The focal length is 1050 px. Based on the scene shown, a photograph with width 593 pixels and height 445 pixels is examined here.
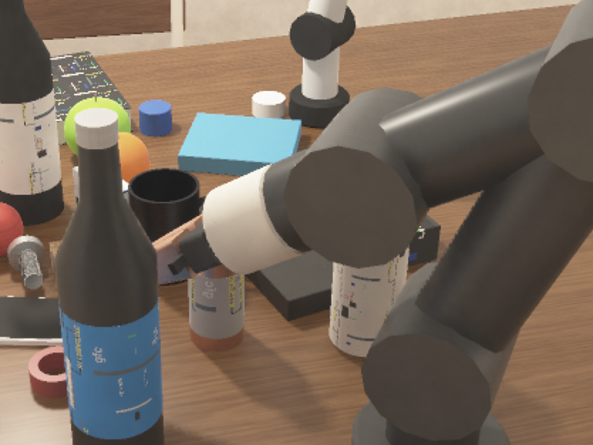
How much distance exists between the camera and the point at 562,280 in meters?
1.099

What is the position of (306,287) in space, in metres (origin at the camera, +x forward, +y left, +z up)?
(1.026, -0.009, -0.063)

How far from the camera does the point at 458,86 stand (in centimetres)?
69.9

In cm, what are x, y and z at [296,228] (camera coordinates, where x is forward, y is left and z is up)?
(73.9, 0.0, -0.4)

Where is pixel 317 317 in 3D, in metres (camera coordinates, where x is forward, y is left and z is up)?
(1.028, -0.020, -0.092)

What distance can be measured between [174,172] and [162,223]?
71 millimetres

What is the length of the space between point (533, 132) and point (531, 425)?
0.359m

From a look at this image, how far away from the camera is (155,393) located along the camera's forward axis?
0.819m

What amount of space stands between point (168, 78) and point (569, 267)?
0.645 m

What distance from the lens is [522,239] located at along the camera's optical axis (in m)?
0.691

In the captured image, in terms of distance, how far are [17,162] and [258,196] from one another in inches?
17.19

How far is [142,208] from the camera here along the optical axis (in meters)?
1.019

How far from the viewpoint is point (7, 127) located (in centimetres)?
108.4

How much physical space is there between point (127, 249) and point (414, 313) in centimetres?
20.9

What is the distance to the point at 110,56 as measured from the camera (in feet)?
5.127

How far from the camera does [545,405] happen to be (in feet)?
3.071

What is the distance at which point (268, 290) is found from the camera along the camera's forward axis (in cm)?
104.2

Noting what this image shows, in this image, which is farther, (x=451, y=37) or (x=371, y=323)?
(x=451, y=37)

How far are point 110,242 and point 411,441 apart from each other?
0.274m
